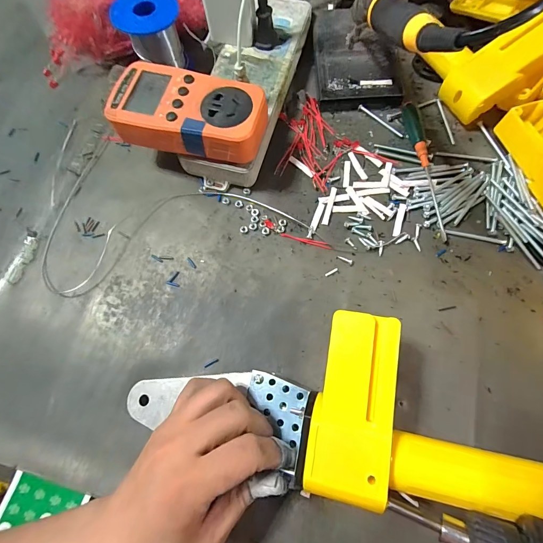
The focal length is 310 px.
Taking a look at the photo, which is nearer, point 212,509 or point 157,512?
point 157,512

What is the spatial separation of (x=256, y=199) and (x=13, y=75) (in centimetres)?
32.8

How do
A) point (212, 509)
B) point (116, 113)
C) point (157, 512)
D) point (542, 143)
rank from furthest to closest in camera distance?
1. point (542, 143)
2. point (116, 113)
3. point (212, 509)
4. point (157, 512)

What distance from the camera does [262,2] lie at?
0.29 m

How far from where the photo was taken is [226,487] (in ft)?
0.55

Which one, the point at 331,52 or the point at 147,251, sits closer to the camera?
the point at 147,251

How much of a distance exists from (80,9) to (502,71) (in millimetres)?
415

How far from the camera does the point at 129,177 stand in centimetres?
30.6

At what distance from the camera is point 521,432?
0.23 m

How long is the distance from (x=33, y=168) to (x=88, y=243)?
0.361ft

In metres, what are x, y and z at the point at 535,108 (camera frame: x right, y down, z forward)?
(0.252, -0.155, 0.290)

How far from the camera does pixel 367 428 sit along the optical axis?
0.18m

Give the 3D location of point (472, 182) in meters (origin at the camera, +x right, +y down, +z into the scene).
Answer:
(0.189, -0.084, 0.288)

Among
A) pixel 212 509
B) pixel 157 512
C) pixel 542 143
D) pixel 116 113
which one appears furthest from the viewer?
pixel 542 143

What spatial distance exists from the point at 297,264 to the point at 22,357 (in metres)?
0.25

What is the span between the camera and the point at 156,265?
0.28m

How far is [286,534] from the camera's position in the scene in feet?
0.72

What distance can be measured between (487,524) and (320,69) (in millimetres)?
384

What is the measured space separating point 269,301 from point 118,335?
0.425ft

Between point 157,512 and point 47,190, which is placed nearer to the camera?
point 157,512

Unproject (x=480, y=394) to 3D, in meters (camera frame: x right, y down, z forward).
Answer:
(0.161, 0.095, 0.240)

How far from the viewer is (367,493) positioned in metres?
0.18

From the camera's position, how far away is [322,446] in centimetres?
18.6
